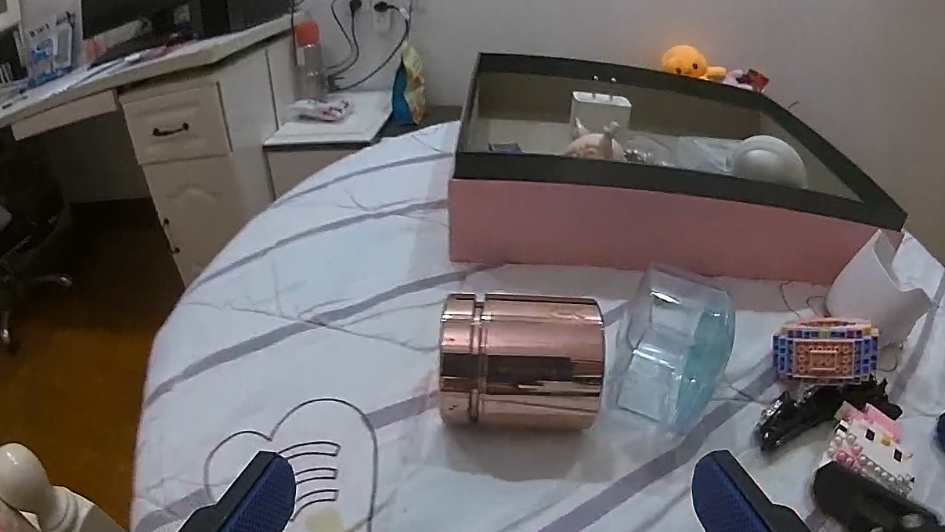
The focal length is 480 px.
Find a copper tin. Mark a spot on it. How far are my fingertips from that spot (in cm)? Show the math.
Where the fingertips would meet: pixel (487, 442), depth ≈ 13.1 cm
Copper tin: pixel (520, 360), depth ≈ 14.0 cm
Ahead = object depth − fingertip depth = 14.0 − 13.1 = 0.9 cm
Right of the fingertips ≈ 0.9 cm
Down from the fingertips ≈ -2.2 cm
Distance = √(ahead² + right² + down²) = √(0.9² + 0.9² + (-2.2)²) = 2.5 cm
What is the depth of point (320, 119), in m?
1.136
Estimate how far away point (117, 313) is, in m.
1.192
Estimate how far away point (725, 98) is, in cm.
38.1
